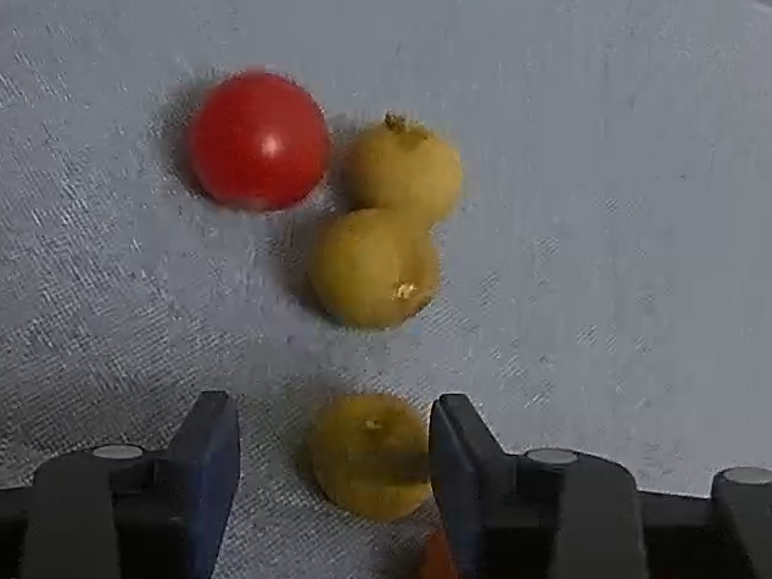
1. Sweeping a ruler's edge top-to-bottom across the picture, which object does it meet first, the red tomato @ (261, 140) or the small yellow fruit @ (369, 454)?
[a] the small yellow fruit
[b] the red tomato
b
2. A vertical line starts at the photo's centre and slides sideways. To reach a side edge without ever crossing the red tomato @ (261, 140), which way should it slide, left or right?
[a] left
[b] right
b
